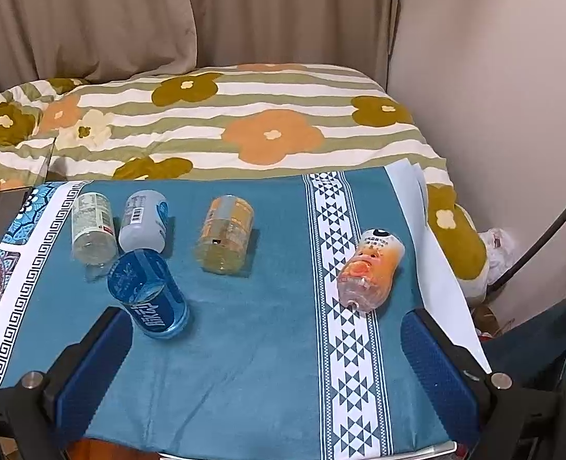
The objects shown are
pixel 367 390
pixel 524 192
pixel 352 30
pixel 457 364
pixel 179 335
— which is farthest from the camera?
pixel 352 30

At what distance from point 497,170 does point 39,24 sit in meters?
1.948

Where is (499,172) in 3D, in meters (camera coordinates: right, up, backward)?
(0.619, 0.155, -0.745)

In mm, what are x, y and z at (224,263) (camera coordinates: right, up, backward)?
(-68, -40, -368)

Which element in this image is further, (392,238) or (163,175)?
(163,175)

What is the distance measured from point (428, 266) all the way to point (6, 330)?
55.8 centimetres

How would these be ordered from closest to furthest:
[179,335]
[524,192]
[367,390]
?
[367,390], [179,335], [524,192]

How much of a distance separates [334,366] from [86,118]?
3.983 feet

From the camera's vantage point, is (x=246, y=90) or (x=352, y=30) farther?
(x=352, y=30)

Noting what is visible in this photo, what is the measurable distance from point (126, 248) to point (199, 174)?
459 millimetres

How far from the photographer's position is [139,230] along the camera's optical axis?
0.359 meters

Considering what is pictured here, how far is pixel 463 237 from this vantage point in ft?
1.925

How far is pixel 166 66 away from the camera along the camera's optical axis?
124.3 cm

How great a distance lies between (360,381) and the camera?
30.1 centimetres

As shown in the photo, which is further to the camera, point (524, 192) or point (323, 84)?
point (323, 84)

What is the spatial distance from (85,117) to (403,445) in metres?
1.338

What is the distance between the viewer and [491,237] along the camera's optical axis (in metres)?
0.746

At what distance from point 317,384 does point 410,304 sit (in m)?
0.148

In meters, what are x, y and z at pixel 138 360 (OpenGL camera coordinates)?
(-0.157, -0.146, -0.306)

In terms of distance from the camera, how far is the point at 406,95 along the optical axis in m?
1.218

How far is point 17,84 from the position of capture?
111.5 cm

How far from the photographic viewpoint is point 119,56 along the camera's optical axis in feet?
3.963

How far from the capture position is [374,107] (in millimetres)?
1020
